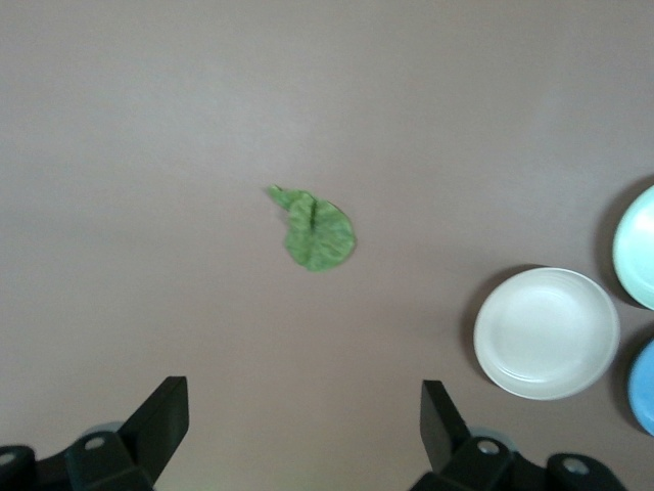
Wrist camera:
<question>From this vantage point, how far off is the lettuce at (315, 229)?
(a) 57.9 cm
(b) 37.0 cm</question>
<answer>a</answer>
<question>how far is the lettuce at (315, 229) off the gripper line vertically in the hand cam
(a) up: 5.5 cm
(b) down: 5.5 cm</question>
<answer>a</answer>
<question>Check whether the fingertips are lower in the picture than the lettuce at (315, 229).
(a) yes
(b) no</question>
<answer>a</answer>
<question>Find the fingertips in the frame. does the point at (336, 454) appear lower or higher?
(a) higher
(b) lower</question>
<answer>b</answer>
